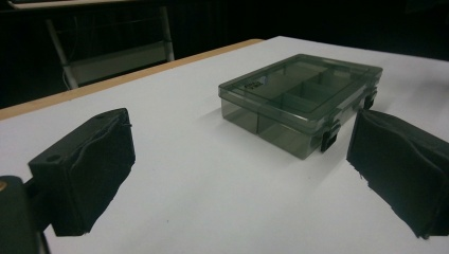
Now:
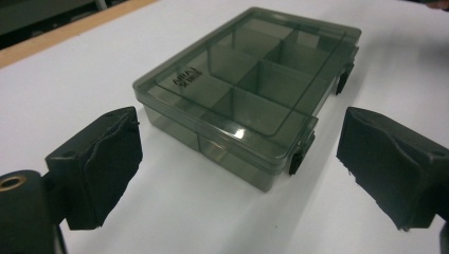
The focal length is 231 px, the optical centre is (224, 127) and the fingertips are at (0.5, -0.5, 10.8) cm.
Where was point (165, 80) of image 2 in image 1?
[239, 86]
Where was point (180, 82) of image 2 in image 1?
[249, 87]
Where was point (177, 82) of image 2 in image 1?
[247, 86]
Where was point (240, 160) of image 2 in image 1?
[286, 126]
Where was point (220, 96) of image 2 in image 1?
[275, 95]
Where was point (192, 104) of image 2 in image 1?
[257, 97]
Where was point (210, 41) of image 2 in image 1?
[268, 70]
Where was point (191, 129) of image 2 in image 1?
[254, 112]
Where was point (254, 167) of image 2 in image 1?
[295, 130]
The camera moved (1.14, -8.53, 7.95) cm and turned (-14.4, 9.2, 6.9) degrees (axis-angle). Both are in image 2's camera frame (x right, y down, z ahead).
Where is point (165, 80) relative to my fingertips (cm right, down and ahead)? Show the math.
Match in image 1: (239, 86)
Lens distortion: small
Corrected for the turn = (239, 86) rotated by (14.4, -9.2, -6.9) degrees = (192, 22)
Parallax in y = 22 - 80 = -58 px
Pixels from centre = 22 - 127 = -105 px
Depth = (focal length * move down - pixels from centre * move ahead) / parallax = (231 * (-8.53) - (-105) * 7.95) / (-58) = (-1970.43 - (-834.75)) / (-58) = -1135.68 / (-58) = 19.6 cm
Right of the camera = (x - centre x) * depth / focal length = (165 - 224) * 19.6 / 231 = -5.0 cm
Down from the camera = (y - centre y) * depth / focal length = (80 - 127) * 19.6 / 231 = -4.0 cm
From the fingertips = (right, down, depth) - fingertips = (-5.0, -4.0, 19.6) - (0.5, -0.5, 10.8) = (-5.5, -3.5, 8.8) cm
Between the fingers? no
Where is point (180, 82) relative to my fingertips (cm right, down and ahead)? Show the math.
Match in image 1: (249, 87)
Lens distortion: small
Corrected for the turn = (249, 87) rotated by (14.4, -9.2, -6.9) degrees = (203, 23)
Parallax in y = 23 - 82 = -59 px
Pixels from centre = 23 - 127 = -104 px
Depth = (focal length * move down - pixels from centre * move ahead) / parallax = (231 * (-8.53) - (-104) * 7.95) / (-59) = (-1970.43 - (-826.8)) / (-59) = -1143.63 / (-59) = 19.4 cm
Right of the camera = (x - centre x) * depth / focal length = (180 - 224) * 19.4 / 231 = -3.7 cm
Down from the camera = (y - centre y) * depth / focal length = (82 - 127) * 19.4 / 231 = -3.8 cm
From the fingertips = (right, down, depth) - fingertips = (-3.7, -3.8, 19.4) - (0.5, -0.5, 10.8) = (-4.2, -3.3, 8.6) cm
Between the fingers? no
